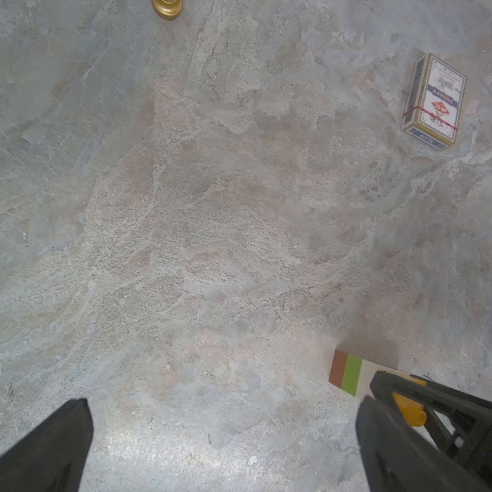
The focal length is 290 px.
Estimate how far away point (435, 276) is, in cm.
32.1
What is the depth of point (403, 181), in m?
0.321
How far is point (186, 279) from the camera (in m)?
0.254
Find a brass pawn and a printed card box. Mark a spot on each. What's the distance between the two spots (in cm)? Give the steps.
Brass pawn: pixel (167, 1), depth ≈ 25.9 cm
Printed card box: pixel (434, 101), depth ≈ 31.8 cm
Offset across the image ≈ 28.9 cm
Depth offset = 31.8 - 25.9 = 5.9 cm
Total distance = √(offset across the image² + depth offset²) = √(28.9² + 5.9²) = 29.5 cm
